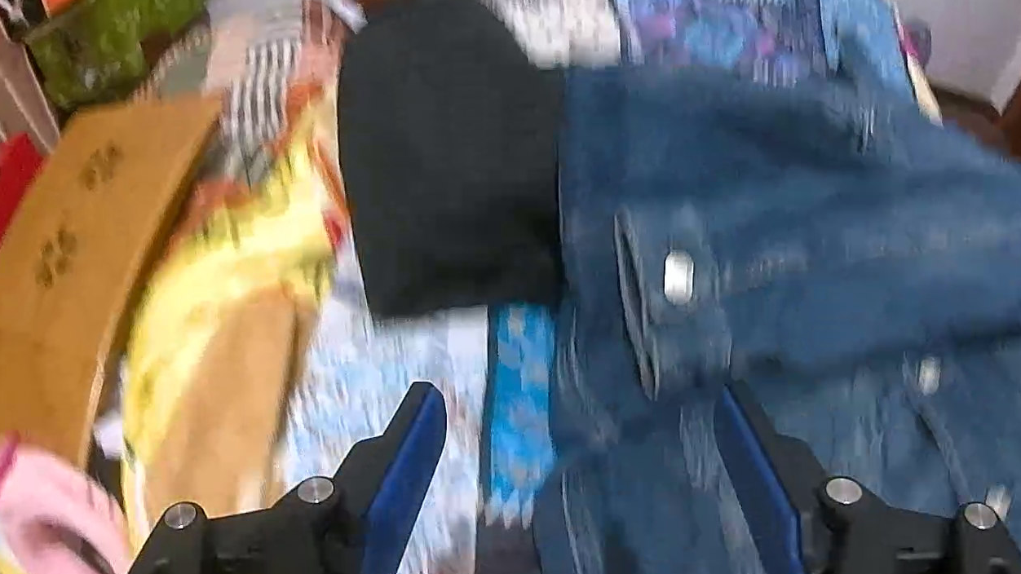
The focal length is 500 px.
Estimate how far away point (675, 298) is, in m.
0.264
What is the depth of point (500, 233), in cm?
29.1
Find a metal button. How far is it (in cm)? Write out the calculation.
Pixel: (681, 266)
Endpoints: (677, 304), (680, 250)
Size in pixels = sqrt((680 - 677)**2 + (304 - 250)**2) = 54 px
Physical size ~ 3.0 cm
Distance = focal length * physical size / size in pixels = 500 * 3.0 / 54 = 27.8 cm
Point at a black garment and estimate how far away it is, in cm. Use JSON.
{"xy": [449, 122], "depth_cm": 30.7}
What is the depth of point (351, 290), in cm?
31.1
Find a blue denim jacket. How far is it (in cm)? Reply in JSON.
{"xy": [912, 302], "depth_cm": 28.9}
